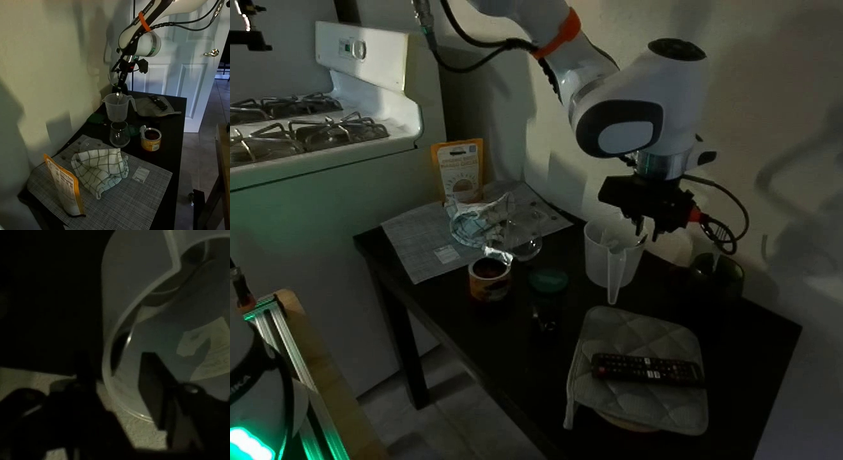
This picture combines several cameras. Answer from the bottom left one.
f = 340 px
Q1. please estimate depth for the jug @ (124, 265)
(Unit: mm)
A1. 201 mm

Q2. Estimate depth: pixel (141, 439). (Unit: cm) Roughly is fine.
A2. 33 cm

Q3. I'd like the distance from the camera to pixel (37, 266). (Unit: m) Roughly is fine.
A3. 0.27 m

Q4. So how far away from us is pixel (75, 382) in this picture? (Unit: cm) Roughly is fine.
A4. 13 cm

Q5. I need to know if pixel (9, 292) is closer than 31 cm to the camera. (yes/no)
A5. yes

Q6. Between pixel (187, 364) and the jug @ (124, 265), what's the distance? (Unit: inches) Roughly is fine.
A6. 4 in

